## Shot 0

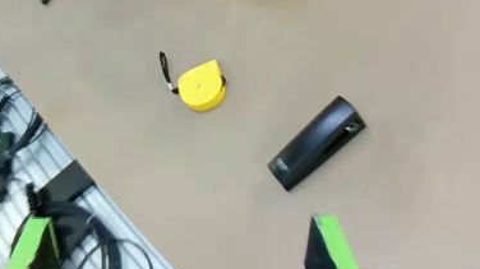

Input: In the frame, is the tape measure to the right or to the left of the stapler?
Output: left
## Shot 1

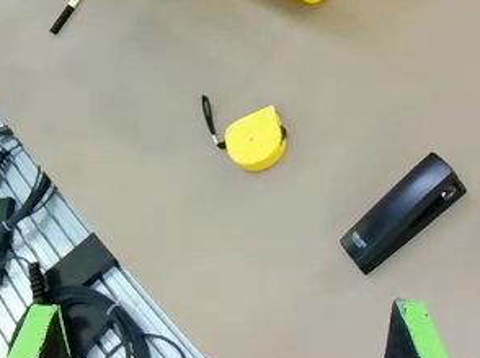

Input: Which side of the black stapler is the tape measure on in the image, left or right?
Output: left
